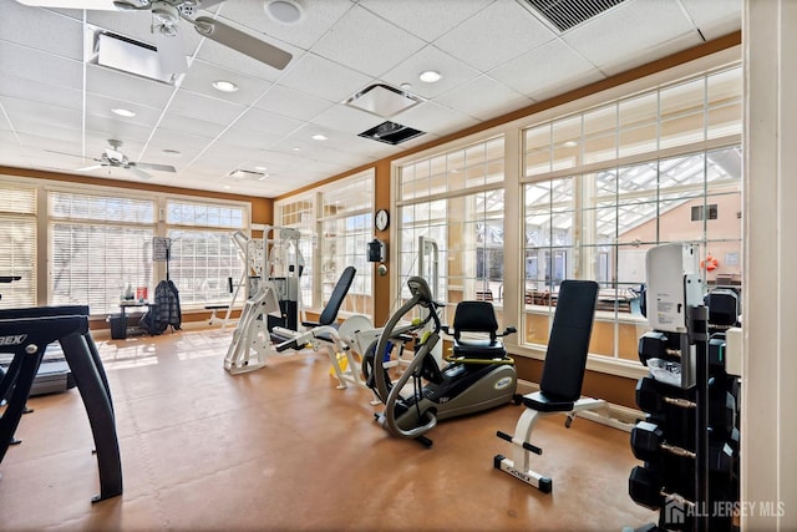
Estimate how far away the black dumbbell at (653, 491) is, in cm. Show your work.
Opposite edges: (637, 465), (691, 502)
Real span ≈ 30.1 cm
Span in pixels = √((691 - 637)² + (502 - 465)²) = 65 px
Focal length ≈ 380 px
Depth = focal length × real span / span in pixels = 380 × 30.1 / 65 = 176.0 cm
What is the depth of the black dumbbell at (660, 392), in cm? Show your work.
Opposite edges: (634, 392), (695, 401)
Real span ≈ 28.1 cm
Span in pixels = √((695 - 634)² + (401 - 392)²) = 62 px
Depth = focal length × real span / span in pixels = 380 × 28.1 / 62 = 172.2 cm
